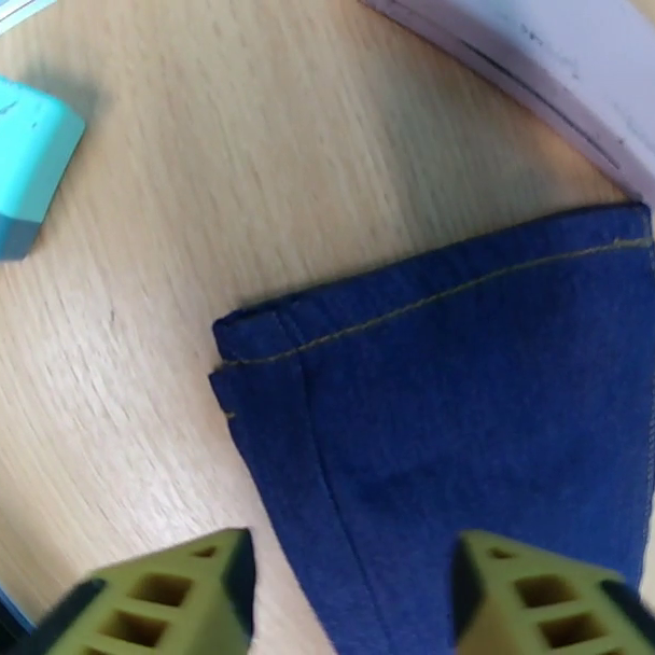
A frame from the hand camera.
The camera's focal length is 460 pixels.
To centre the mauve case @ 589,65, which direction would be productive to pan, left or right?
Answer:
right
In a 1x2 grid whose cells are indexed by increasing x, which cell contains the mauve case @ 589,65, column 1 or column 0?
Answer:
column 1
